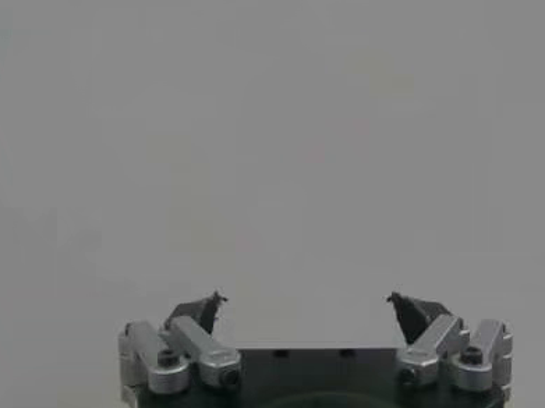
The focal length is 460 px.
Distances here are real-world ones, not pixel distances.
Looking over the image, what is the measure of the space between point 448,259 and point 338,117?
209 millimetres

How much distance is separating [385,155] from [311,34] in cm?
16.1

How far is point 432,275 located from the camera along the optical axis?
53.2 centimetres

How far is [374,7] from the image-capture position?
51.3cm

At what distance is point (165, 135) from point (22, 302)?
9.76 inches

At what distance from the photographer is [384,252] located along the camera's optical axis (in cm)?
52.9

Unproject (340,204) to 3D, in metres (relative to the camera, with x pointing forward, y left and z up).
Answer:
(0.525, -0.078, 0.000)

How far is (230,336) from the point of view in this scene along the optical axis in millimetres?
530

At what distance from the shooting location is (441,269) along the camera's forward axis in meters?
0.53

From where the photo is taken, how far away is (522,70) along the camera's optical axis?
519 millimetres

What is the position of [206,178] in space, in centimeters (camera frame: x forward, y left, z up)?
(52.0, 7.4, 2.8)

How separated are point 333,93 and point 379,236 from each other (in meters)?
0.17

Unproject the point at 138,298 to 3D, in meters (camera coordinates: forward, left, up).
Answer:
(0.525, 0.152, -0.107)

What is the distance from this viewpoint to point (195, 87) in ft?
1.69

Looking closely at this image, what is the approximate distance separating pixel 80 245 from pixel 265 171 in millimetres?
225

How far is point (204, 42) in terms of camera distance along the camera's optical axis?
51.3cm

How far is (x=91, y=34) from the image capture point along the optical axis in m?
0.51

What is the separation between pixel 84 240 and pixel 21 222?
73 millimetres
